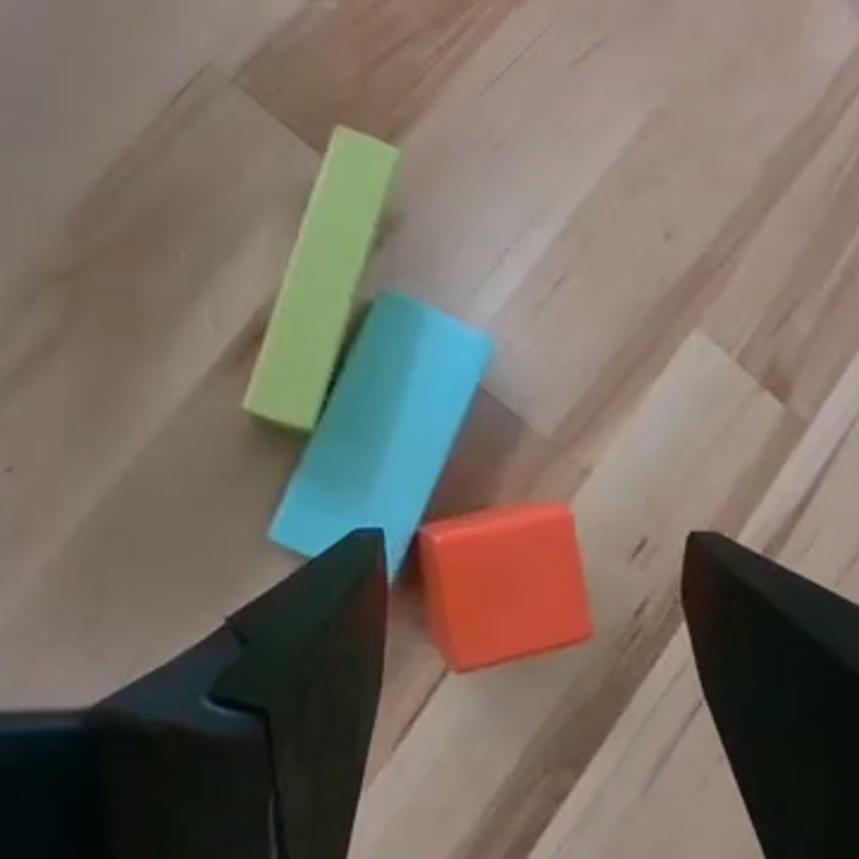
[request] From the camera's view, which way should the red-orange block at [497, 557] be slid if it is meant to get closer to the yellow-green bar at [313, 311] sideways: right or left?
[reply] left
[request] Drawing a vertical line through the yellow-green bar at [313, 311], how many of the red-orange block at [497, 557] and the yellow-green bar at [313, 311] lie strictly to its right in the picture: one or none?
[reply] one
